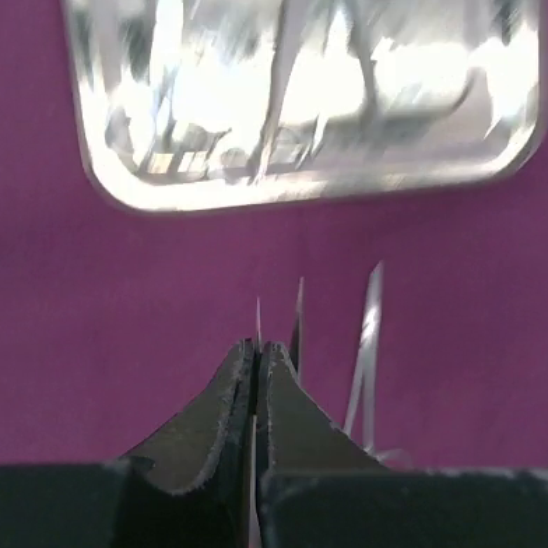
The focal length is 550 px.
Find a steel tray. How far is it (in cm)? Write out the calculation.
Pixel: (263, 62)
Endpoints: (73, 65), (544, 65)
Size in the image = 544 − 73 = 471 px
True size ≈ 25.4 cm
Distance = focal length × true size ÷ size in the image = 550 × 25.4 ÷ 471 = 29.7 cm
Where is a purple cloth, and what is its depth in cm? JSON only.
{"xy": [24, 320], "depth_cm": 26.2}
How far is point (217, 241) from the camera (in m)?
0.279
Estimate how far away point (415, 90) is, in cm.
29.4
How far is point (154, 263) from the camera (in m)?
0.273
